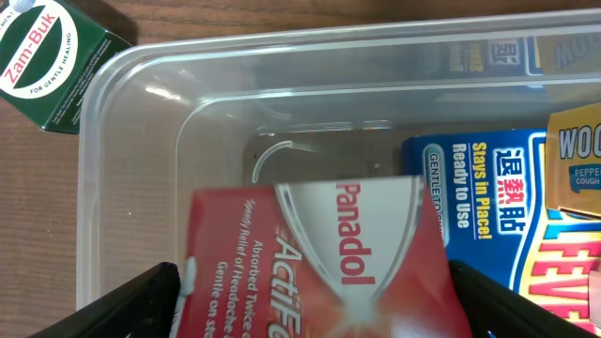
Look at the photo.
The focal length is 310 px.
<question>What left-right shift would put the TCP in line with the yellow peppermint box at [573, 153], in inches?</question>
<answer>About 4.1 in right, I think.</answer>
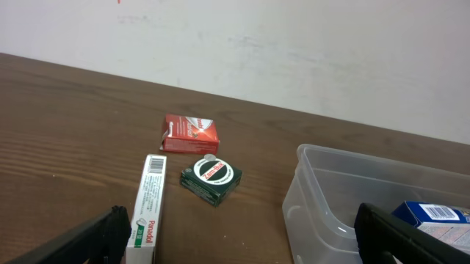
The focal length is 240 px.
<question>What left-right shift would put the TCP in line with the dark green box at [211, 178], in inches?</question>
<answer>About 1.3 in left, I think.</answer>
